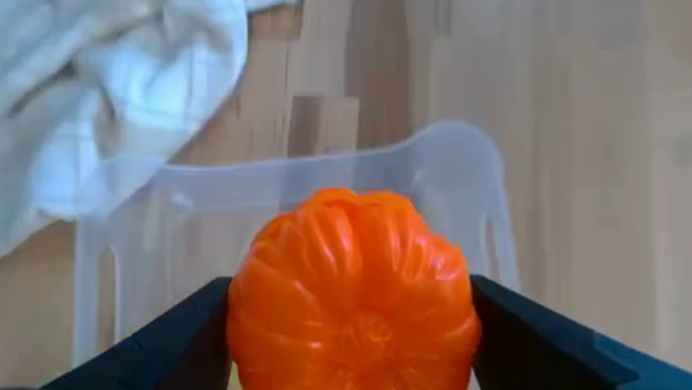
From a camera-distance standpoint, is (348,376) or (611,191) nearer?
(348,376)

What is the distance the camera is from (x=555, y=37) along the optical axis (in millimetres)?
318

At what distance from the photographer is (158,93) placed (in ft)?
0.917

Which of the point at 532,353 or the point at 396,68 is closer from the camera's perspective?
the point at 532,353

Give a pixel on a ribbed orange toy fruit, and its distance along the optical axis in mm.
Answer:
[353,334], 87 mm

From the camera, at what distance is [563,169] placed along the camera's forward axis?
29.5 centimetres

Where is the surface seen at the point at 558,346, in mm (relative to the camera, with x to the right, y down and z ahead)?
(32, 23, 72)

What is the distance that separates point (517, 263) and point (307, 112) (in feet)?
0.526

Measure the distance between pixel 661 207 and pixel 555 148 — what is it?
6.8 centimetres

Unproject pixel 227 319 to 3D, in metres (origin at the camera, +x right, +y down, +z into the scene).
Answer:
(-0.024, 0.025, 0.090)

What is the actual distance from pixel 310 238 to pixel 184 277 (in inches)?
8.71

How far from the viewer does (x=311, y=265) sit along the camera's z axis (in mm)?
86

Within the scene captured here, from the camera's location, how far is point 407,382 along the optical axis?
0.089 m

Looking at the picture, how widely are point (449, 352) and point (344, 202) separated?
35 mm

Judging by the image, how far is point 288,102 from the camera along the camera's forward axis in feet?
1.021

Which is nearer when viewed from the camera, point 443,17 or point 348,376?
point 348,376

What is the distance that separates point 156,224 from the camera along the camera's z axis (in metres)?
0.292

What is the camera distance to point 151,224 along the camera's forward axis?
11.49 inches
